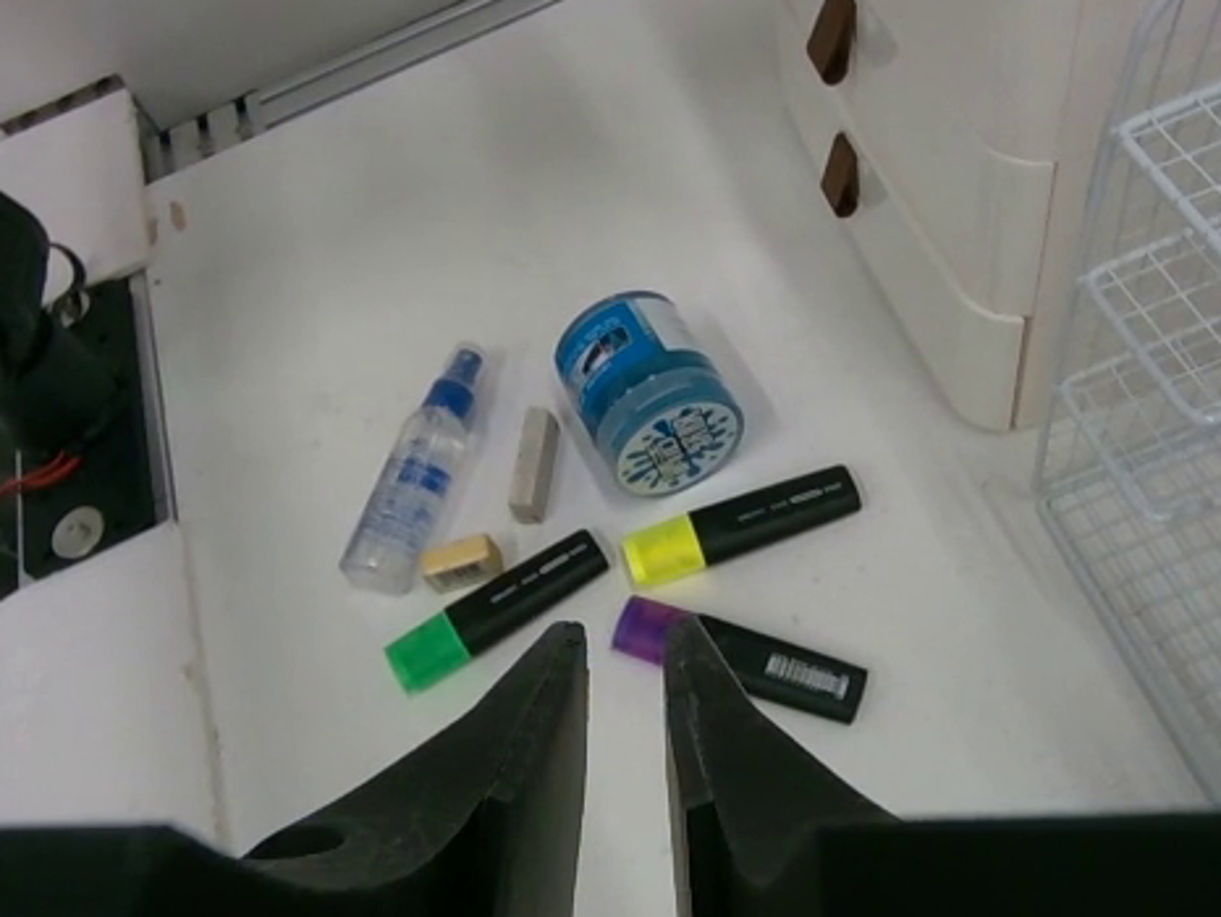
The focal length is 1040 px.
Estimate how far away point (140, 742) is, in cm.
47.1
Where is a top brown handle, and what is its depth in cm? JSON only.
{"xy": [834, 27], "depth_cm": 39.3}
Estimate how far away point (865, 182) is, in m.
0.45
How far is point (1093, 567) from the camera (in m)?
0.42
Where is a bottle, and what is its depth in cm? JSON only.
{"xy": [410, 493], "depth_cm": 48.5}
